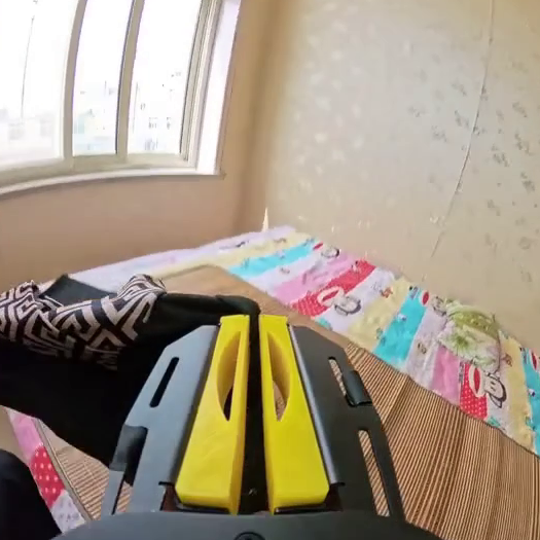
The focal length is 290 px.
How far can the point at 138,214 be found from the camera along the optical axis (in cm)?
162.7

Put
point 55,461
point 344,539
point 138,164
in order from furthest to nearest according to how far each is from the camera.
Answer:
point 138,164, point 55,461, point 344,539

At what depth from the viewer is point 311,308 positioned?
1127 mm

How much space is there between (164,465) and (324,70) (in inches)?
83.03

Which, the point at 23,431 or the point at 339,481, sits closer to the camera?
the point at 339,481

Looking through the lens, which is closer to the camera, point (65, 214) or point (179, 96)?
point (65, 214)

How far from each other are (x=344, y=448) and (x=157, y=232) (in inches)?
73.43

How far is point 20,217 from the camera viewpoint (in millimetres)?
1117

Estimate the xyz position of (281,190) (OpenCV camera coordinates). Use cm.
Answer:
(8.2, -56.3, 204.4)

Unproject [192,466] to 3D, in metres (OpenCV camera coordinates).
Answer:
(-0.018, 0.046, 0.056)

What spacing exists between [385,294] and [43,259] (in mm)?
1789

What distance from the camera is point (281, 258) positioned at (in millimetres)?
1525

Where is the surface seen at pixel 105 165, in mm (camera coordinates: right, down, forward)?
(-950, -659, 1518)

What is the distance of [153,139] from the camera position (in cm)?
176.1

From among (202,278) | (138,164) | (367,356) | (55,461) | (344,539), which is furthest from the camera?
(138,164)

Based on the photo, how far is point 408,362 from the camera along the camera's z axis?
0.929 m

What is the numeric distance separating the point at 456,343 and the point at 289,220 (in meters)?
1.333

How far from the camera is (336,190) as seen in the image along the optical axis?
179.3 centimetres

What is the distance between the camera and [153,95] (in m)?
1.621

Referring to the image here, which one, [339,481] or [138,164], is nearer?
[339,481]

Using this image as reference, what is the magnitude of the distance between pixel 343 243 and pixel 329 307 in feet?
2.543

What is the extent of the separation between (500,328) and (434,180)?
86.7cm

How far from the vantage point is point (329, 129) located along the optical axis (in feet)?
5.689
